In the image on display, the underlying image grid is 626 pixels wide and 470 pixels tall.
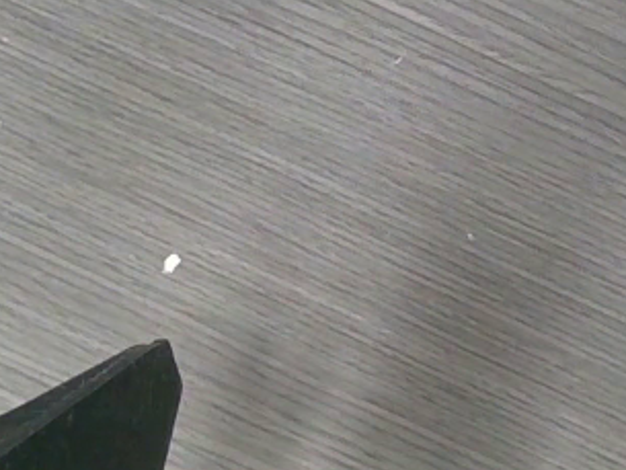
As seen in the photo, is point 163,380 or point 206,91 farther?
point 206,91

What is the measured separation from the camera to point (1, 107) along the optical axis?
259 millimetres

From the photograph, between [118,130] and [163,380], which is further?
[118,130]

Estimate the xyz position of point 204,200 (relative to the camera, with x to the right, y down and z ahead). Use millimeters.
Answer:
(-29, -9, 251)

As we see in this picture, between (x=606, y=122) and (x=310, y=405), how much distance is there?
0.375ft

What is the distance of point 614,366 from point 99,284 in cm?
14.3

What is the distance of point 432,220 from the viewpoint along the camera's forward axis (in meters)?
0.245

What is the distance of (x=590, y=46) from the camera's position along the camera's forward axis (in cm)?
24.7

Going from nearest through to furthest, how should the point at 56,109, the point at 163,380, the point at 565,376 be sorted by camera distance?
the point at 163,380
the point at 565,376
the point at 56,109

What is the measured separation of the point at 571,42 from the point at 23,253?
163 mm

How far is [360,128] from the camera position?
0.820 ft

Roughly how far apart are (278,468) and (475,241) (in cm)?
8.2

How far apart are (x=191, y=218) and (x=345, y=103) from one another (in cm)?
5.3

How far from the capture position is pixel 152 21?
0.259 metres

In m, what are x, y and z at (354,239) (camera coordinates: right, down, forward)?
(0.012, 0.001, 0.246)

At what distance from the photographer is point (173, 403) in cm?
15.9

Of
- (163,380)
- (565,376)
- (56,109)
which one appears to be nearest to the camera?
(163,380)

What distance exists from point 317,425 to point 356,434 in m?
0.011

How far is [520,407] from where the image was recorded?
0.237 m

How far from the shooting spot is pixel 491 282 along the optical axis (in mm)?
242

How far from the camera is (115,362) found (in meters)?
0.139

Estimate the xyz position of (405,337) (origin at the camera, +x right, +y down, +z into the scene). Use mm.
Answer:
(26, 28, 242)

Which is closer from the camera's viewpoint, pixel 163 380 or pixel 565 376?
pixel 163 380
